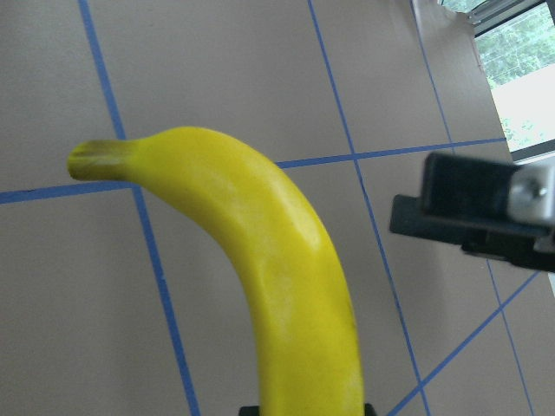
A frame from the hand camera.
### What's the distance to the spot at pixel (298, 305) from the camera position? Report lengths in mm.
It's about 125 millimeters away.

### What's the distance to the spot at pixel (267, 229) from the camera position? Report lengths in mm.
It's about 130 millimeters away.

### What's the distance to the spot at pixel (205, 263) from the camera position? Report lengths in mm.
It's about 454 millimeters away.

